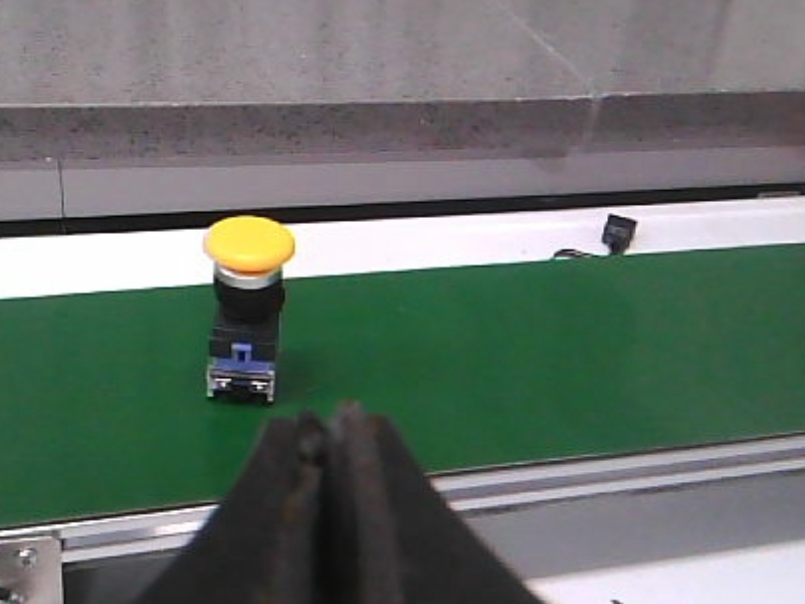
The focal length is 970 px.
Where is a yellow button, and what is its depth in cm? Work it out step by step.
Pixel: (246, 242)
Opposite edges: (204, 245), (293, 245)
Size in the image = 293 - 204 = 89 px
Real size ≈ 3.7 cm
Distance = focal length · real size / size in the image = 970 · 3.7 / 89 = 40.3 cm
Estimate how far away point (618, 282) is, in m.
0.527
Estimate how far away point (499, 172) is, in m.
0.726
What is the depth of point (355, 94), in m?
0.660
